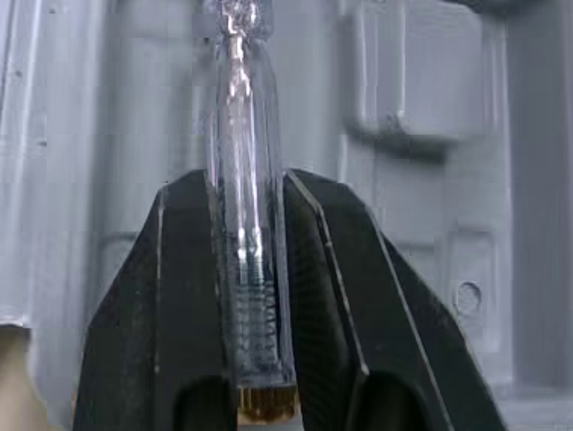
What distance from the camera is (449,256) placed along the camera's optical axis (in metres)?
0.142

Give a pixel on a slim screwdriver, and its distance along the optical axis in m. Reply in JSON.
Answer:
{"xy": [232, 71], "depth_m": 0.099}

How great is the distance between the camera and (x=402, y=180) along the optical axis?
0.139 metres

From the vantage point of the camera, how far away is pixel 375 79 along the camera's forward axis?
5.42 inches

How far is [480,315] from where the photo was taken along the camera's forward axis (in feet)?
0.467

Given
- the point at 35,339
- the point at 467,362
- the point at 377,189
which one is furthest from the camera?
the point at 377,189

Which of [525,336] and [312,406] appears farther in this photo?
[525,336]

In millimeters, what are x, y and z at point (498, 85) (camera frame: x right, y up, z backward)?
(51, 32, -151)

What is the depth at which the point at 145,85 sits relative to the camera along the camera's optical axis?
11.4cm

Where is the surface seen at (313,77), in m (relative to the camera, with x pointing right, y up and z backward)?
(0.006, 0.031, -0.134)

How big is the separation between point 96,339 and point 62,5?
0.064 metres

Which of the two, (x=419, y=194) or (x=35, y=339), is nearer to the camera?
(x=35, y=339)

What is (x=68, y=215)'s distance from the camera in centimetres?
9.2

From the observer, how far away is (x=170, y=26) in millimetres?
118

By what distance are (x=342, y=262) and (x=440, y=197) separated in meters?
0.079

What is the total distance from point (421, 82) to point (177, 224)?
0.285 ft

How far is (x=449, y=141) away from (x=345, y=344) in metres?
0.089

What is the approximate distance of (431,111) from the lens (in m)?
0.140
